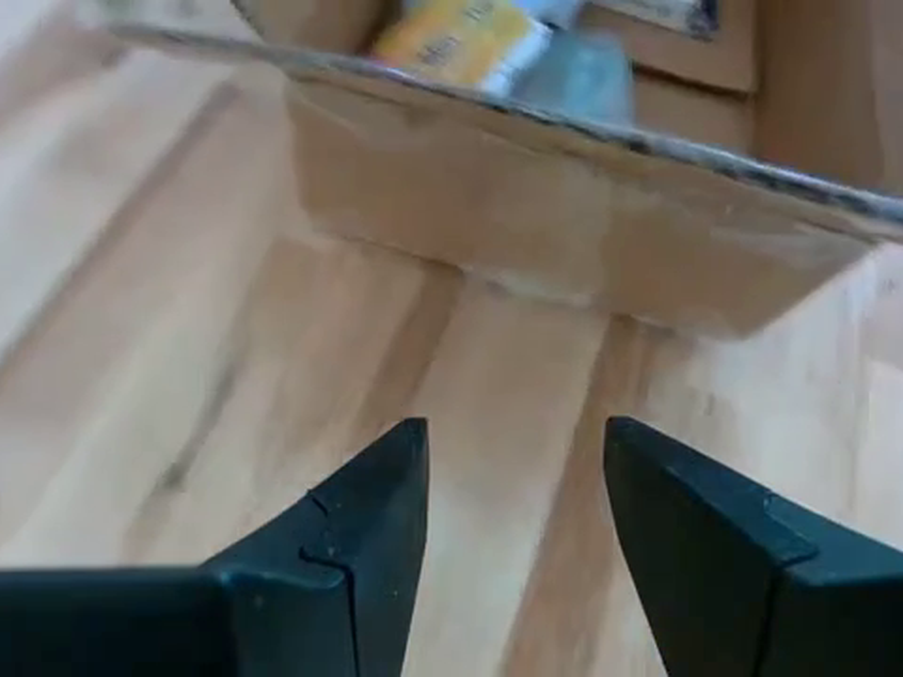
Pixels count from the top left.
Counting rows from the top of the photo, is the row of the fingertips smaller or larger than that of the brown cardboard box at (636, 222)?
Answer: Larger
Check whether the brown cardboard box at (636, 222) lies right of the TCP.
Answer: Yes
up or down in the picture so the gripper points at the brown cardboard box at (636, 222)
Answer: Up
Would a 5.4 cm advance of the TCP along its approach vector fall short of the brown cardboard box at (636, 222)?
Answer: Yes
